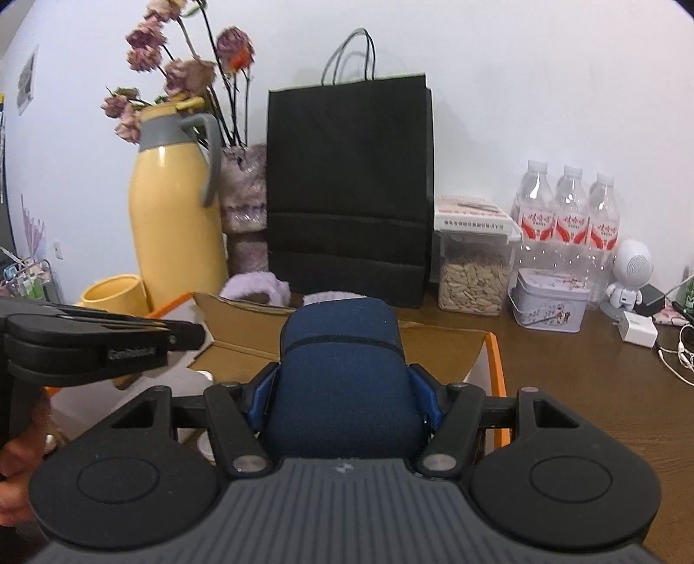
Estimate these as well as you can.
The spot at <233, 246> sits 539 mm from the camera.
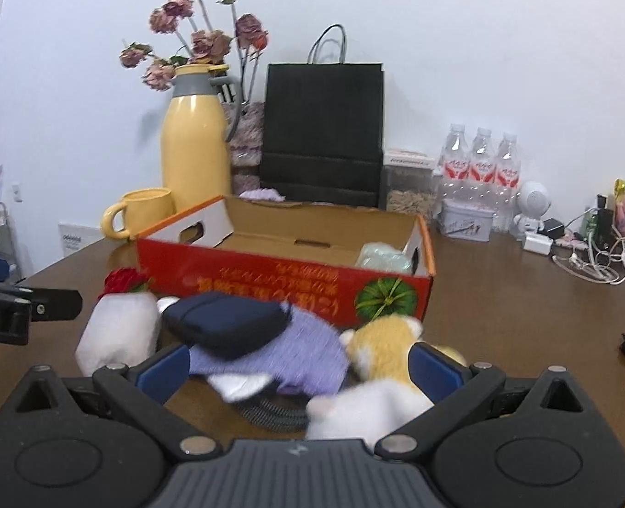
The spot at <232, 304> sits 276 mm from the camera.
